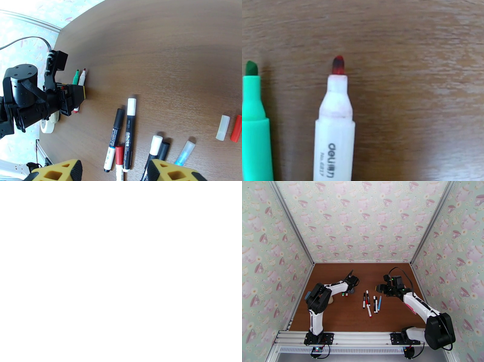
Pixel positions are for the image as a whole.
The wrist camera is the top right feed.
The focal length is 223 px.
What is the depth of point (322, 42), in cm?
9.6
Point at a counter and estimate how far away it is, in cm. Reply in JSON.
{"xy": [451, 22], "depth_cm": 8.3}
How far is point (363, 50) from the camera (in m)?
0.092
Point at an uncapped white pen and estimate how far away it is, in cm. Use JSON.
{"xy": [335, 148], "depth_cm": 7.8}
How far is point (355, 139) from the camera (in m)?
0.093
